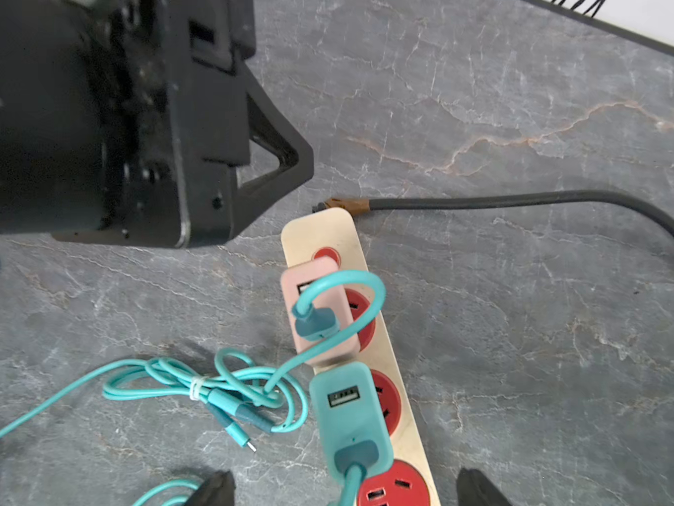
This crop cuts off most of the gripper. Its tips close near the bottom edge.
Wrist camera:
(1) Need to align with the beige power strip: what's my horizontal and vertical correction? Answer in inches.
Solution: Left 0.6 inches, up 1.2 inches.
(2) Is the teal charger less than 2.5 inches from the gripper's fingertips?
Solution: Yes.
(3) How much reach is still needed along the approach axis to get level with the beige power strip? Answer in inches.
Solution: 5.4 inches.
